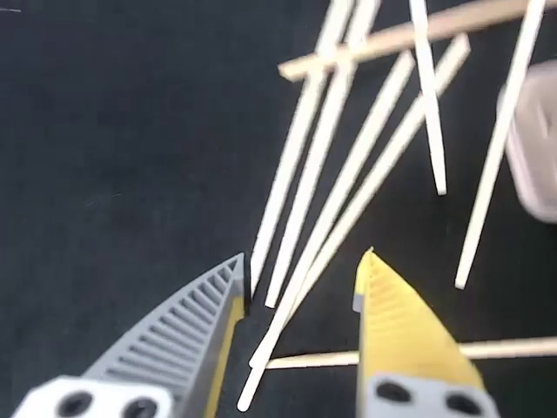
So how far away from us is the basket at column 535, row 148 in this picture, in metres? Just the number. 0.184
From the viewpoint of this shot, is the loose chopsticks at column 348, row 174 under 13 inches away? Yes.
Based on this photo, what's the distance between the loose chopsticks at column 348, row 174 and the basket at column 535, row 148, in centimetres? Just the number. 8.6
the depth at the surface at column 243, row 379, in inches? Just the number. 8.2
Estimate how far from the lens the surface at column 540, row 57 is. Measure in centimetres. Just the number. 19.3
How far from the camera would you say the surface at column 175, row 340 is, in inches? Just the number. 3.6
